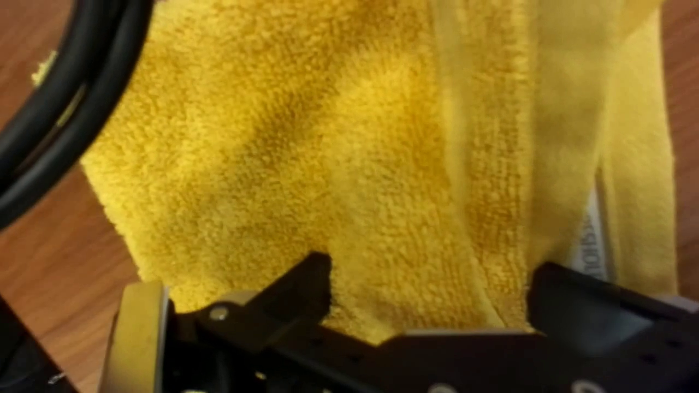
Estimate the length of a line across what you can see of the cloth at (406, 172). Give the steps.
Physical size ~ 20.0 cm
Opposite edges: (84, 172), (673, 172)
Size in the image = 673 - 84 = 589 px
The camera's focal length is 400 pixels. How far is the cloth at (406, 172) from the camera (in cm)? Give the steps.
Distance from the camera = focal length * physical size / size in the image = 400 * 20.0 / 589 = 13.6 cm
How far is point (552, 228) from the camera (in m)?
0.132
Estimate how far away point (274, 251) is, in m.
0.150
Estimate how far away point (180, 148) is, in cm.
14.4
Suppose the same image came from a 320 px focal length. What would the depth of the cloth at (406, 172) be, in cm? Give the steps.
Distance from the camera = focal length * physical size / size in the image = 320 * 20.0 / 589 = 10.9 cm
